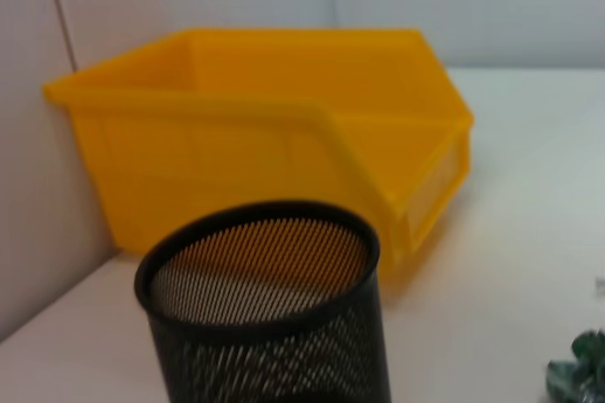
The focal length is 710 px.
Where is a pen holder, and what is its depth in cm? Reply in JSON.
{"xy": [259, 299], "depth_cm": 29.5}
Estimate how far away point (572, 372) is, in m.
0.295
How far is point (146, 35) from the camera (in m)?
0.504
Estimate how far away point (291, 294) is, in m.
0.295
